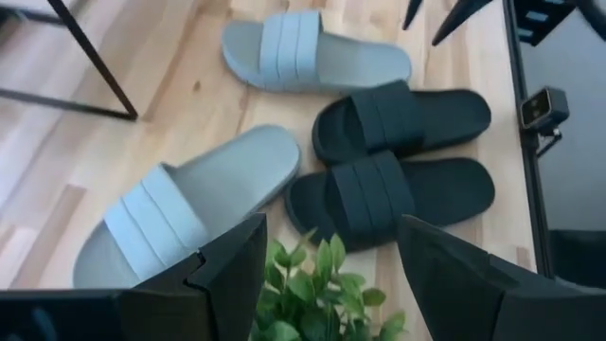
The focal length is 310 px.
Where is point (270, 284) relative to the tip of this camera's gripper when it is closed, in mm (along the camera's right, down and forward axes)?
(-33, 55, 95)

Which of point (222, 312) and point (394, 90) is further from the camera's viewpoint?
point (394, 90)

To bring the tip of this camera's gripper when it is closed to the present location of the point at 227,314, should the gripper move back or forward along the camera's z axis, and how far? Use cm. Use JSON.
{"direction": "back", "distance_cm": 4.2}

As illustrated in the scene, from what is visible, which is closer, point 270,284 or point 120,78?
point 270,284

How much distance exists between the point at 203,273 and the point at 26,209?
34.8cm

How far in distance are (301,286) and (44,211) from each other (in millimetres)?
282

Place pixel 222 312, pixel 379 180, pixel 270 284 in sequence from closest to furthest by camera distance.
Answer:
pixel 222 312 < pixel 270 284 < pixel 379 180

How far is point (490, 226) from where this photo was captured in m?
0.385

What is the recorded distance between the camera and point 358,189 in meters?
0.314

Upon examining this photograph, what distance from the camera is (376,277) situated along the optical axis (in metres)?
0.335

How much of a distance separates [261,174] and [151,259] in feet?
0.434

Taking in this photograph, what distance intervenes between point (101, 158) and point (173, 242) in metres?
0.157

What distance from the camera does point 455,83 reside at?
45.5cm

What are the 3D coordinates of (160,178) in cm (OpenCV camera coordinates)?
(-13.0, 0.5, 27.4)

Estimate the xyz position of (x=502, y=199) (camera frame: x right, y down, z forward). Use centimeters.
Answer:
(26.0, 3.4, 40.2)

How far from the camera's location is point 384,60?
0.437 metres

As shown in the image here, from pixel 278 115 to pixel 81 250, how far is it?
0.251m

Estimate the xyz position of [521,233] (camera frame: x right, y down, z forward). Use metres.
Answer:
(0.273, 0.076, 0.384)

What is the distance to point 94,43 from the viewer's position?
0.392 metres

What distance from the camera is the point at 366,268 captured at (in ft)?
1.105

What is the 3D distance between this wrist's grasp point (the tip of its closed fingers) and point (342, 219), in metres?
0.202

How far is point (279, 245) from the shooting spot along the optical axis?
0.747 feet

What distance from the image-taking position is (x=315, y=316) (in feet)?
0.619

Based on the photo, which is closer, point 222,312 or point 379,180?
point 222,312

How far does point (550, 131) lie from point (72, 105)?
0.606m

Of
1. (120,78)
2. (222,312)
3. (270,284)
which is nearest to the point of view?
(222,312)

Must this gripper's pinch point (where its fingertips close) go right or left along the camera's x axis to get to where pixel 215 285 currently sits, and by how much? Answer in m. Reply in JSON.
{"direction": "left", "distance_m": 0.028}
